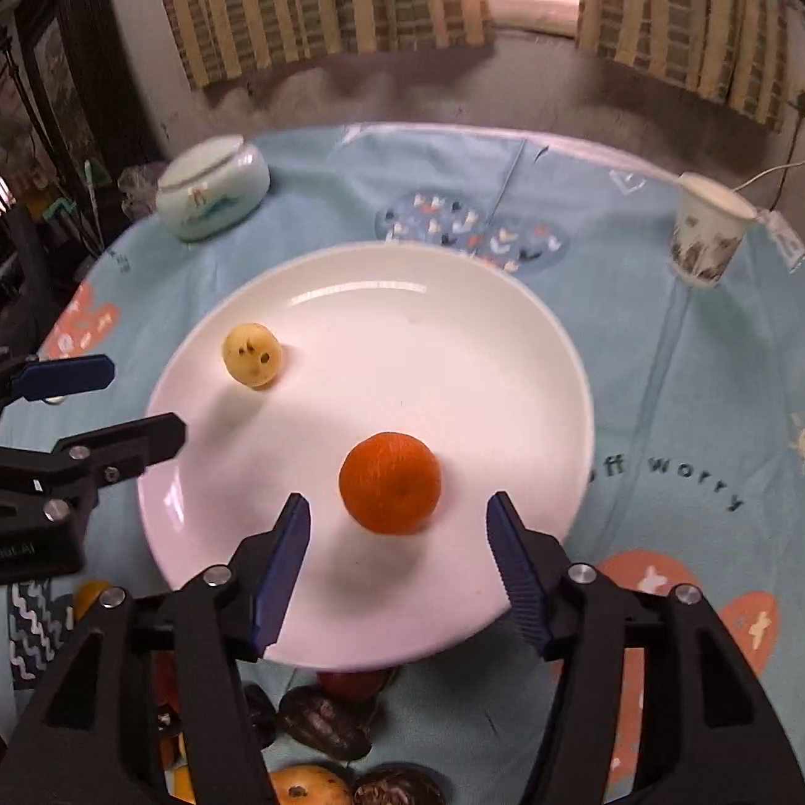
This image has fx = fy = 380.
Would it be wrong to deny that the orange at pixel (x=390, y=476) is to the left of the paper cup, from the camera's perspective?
Yes
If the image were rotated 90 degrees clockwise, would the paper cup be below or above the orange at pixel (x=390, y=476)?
Below
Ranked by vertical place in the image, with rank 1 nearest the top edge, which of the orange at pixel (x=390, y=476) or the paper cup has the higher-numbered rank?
The orange
